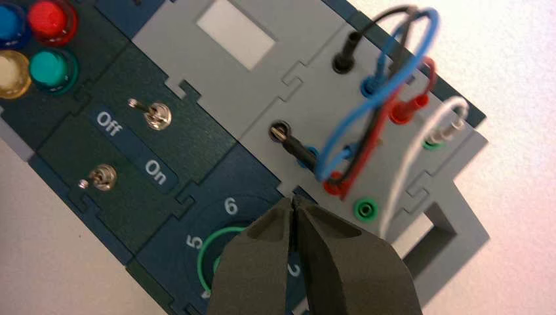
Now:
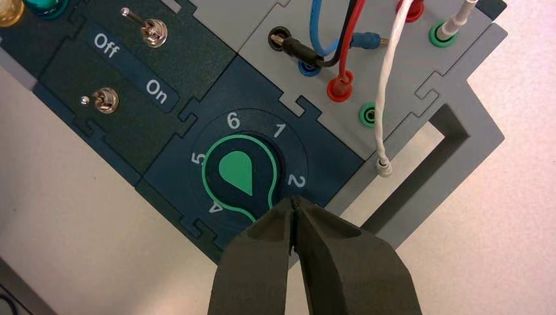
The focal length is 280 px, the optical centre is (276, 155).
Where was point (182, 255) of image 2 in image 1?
out of view
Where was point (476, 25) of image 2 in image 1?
[460, 132]
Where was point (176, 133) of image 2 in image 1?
[172, 215]
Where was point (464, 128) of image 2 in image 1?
[452, 227]
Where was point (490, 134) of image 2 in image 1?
[476, 234]
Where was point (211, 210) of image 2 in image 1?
[203, 296]
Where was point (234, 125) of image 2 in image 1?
[231, 211]
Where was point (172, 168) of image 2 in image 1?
[165, 250]
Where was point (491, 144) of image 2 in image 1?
[478, 243]
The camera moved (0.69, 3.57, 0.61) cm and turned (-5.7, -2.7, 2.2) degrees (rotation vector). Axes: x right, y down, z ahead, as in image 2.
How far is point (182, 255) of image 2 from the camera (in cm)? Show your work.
Same point in image 1: out of view, so can't triangulate
Estimated depth: about 27.3 cm
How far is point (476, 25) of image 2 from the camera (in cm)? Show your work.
Same point in image 1: (460, 132)
Lens distortion: small
Without the rotation = (460, 132) rotated by (5.7, 2.7, -2.2) degrees = (481, 95)
Parallax in y = 95 - 25 = 70 px
Pixels from centre = 95 - 155 = -60 px
Depth = (focal length * move down - pixels from centre * move ahead) / parallax = (280 * 3.57 - (-60) * 0.61) / 70 = (999.6 - (-36.6)) / 70 = 1036.2 / 70 = 14.8 cm
